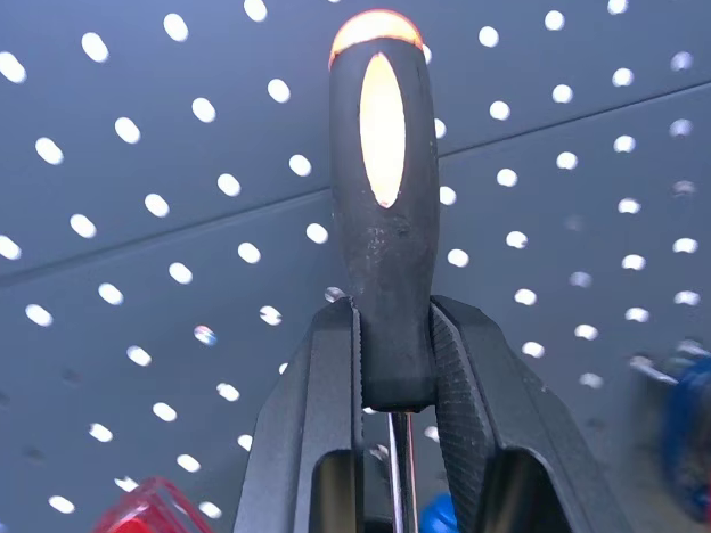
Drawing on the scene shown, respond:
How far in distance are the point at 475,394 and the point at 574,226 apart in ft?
0.381

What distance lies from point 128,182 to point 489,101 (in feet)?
0.384

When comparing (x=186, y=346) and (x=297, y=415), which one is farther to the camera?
(x=186, y=346)

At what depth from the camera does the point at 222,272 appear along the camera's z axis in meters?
0.147

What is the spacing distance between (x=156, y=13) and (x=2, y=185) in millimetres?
69

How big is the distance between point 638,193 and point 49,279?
202 mm

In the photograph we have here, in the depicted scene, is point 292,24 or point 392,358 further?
point 292,24

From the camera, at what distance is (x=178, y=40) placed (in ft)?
0.427

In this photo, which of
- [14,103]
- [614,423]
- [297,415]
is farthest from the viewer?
[614,423]

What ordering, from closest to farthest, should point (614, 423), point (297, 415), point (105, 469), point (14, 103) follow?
point (297, 415)
point (14, 103)
point (105, 469)
point (614, 423)

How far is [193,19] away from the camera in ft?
0.427

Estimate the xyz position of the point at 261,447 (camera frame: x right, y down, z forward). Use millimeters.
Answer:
(-13, 25, 61)

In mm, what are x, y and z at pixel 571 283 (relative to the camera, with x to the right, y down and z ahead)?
(80, 6, 165)

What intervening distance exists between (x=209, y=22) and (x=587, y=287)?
15.6 centimetres

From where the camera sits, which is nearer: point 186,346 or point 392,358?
point 392,358

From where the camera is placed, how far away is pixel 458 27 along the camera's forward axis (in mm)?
140

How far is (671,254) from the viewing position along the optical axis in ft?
0.550

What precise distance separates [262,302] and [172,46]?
82 millimetres

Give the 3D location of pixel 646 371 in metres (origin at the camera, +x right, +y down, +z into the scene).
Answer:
(0.117, 0.043, 0.178)

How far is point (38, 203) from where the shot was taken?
0.135 meters

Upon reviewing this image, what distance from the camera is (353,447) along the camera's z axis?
0.061 metres

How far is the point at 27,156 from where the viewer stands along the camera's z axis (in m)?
0.132

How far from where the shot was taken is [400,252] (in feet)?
0.279
